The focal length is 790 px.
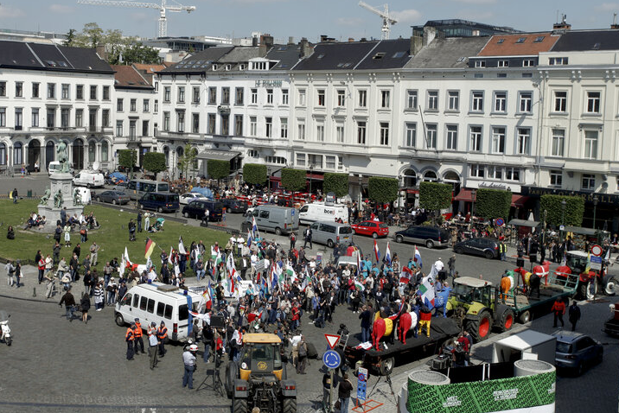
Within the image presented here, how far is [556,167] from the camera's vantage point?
59.6 metres

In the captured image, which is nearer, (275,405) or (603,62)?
(275,405)

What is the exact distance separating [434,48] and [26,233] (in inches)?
1478

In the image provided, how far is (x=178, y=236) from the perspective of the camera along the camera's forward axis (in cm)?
5458

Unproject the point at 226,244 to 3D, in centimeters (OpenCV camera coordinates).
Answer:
(-549, 253, 5211)

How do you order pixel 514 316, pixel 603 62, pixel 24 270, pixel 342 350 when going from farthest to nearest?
pixel 603 62, pixel 24 270, pixel 514 316, pixel 342 350

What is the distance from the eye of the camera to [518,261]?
42.2 m

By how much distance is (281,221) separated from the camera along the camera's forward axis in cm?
5789

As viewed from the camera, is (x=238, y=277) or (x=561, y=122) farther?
(x=561, y=122)

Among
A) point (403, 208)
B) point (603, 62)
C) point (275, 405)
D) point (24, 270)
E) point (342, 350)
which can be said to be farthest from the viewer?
point (403, 208)

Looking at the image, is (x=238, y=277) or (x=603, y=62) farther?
(x=603, y=62)

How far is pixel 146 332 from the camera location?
1279 inches

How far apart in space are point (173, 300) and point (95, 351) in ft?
11.5

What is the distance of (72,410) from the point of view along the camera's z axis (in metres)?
24.3

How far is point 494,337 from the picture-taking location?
33950mm

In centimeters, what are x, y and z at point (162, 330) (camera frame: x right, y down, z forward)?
(-543, 460, 2929)

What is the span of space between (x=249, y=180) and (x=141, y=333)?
47.6m

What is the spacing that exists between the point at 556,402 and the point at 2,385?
60.7 feet

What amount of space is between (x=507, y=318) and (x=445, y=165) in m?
32.7

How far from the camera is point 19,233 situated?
52411mm

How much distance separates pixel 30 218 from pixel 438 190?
30.4m

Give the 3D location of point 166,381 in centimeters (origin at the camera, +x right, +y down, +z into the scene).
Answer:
(-498, 609, 2751)

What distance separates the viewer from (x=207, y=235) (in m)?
55.4
